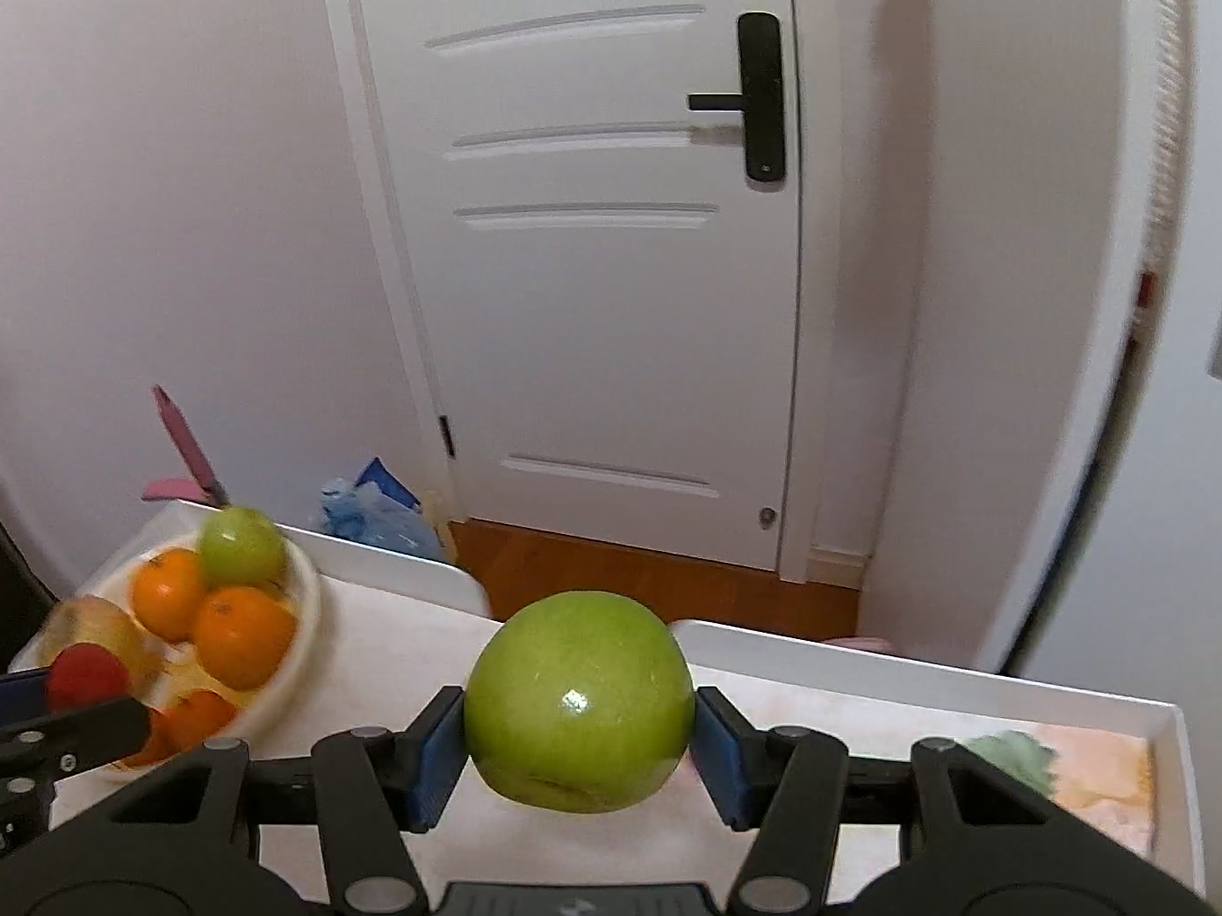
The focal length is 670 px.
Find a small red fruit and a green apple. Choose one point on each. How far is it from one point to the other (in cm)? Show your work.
Small red fruit: pixel (83, 677), depth ≈ 15.4 cm
Green apple: pixel (577, 697), depth ≈ 11.0 cm
Offset across the image ≈ 14.4 cm
Depth offset = 15.4 − 11.0 = 4.4 cm
Total distance = √(offset across the image² + depth offset²) = √(14.4² + 4.4²) = 15.1 cm
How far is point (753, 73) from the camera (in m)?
0.752
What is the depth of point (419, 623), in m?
0.365
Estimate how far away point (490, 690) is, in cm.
11.7
